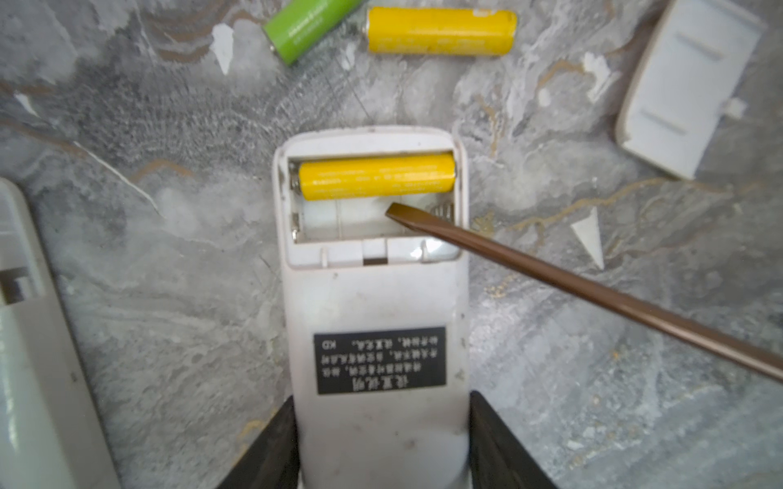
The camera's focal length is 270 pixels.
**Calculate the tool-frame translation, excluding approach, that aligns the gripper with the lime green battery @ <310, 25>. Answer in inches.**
Left 0.8 inches / up 4.2 inches

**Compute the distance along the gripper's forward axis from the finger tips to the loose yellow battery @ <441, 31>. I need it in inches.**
Around 1.4 inches

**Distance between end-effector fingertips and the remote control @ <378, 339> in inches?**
Around 1.3 inches

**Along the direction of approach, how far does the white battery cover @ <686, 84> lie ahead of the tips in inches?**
Around 1.5 inches

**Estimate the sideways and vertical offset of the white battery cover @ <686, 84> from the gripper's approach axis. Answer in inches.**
Right 3.9 inches / up 3.7 inches

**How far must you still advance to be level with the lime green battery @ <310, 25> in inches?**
Around 1.4 inches

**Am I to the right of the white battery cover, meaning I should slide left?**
No

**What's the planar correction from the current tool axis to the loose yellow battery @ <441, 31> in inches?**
Right 0.7 inches / up 4.1 inches

